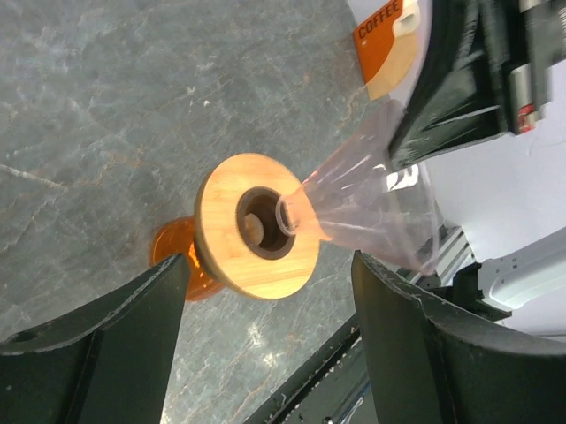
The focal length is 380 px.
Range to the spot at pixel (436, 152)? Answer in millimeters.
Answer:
Roughly 281 mm.
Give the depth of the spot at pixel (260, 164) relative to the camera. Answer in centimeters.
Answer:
About 32.2 cm.
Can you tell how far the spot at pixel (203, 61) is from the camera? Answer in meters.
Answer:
About 0.504 m.
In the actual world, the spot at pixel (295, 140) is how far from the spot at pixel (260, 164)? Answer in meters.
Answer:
Looks like 0.277 m.
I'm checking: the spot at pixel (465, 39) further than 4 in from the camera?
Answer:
Yes.
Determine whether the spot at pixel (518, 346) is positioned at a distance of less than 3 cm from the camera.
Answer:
No.
